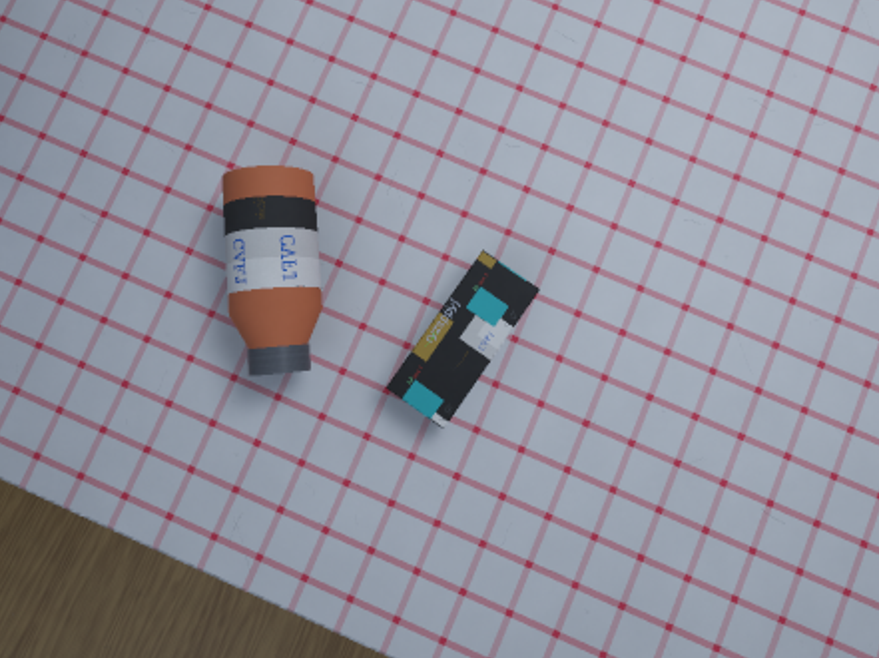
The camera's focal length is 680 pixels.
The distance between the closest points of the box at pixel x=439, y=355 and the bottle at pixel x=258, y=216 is 38 mm.
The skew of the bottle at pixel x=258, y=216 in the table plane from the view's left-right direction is 85 degrees.
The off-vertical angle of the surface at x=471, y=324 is 90 degrees.
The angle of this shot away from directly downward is 4 degrees.
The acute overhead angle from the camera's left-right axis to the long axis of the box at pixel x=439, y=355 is 55 degrees.
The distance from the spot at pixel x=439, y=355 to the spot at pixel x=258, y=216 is 111 mm.
